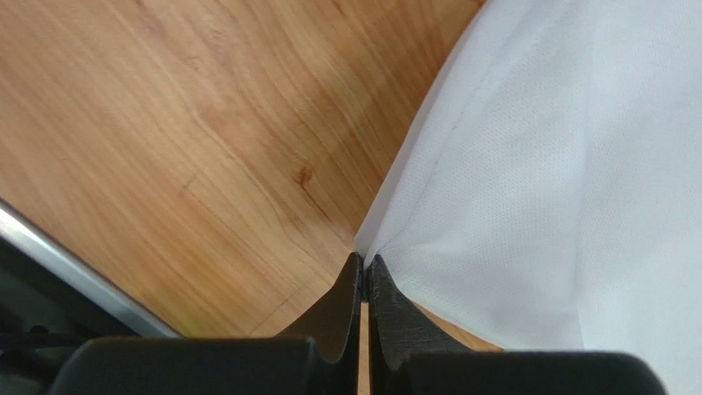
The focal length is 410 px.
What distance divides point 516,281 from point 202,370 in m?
0.181

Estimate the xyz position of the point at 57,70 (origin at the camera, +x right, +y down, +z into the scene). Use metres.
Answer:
(-0.095, -0.041, 0.138)

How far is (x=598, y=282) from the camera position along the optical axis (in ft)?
0.639

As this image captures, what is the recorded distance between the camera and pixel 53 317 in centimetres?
16.1

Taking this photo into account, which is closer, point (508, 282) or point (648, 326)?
point (508, 282)

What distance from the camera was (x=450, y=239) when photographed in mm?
175

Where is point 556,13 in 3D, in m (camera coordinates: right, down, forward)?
(0.073, -0.065, 0.145)

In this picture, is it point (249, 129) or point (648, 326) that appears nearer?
point (249, 129)

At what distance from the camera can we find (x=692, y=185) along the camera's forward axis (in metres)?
0.181

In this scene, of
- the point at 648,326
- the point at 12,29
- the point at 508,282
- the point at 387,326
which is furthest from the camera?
the point at 648,326

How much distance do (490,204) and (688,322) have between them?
14.7cm

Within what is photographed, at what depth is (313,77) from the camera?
0.482ft

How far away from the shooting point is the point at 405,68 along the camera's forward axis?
14.9 cm

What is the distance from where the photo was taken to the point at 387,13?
141mm

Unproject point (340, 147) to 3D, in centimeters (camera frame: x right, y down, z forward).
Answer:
(-0.4, -1.9, 15.7)

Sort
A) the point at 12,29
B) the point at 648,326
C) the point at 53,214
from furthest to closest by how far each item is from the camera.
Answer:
the point at 648,326, the point at 53,214, the point at 12,29

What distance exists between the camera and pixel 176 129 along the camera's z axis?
14.9 centimetres

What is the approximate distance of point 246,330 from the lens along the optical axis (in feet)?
0.601

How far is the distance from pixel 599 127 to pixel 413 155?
0.080 m

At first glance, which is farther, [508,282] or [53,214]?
[508,282]

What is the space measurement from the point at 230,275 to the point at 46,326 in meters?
0.072

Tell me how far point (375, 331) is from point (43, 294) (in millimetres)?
142

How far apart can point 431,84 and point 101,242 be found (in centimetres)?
13.9
